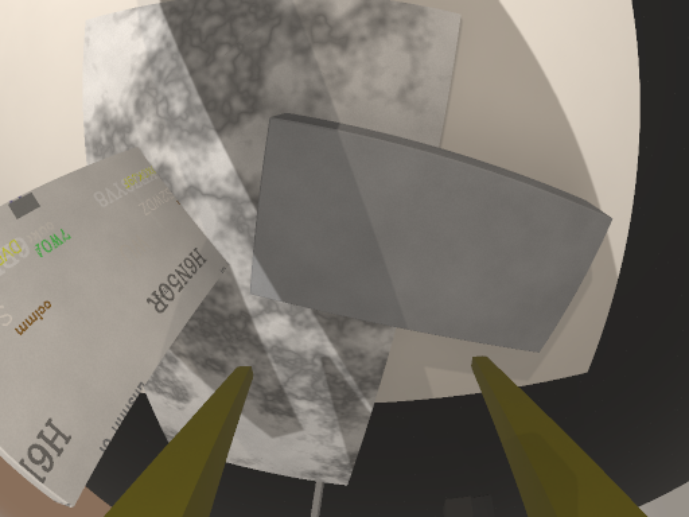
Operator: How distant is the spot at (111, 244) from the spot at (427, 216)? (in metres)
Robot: 0.147
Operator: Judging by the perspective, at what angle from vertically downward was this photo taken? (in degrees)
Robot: 28
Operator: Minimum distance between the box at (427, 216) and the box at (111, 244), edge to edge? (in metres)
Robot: 0.024
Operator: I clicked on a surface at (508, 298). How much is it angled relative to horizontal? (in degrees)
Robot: 0
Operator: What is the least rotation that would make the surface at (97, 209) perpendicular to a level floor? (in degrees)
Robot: 0
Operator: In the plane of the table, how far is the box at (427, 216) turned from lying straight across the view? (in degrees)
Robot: 12
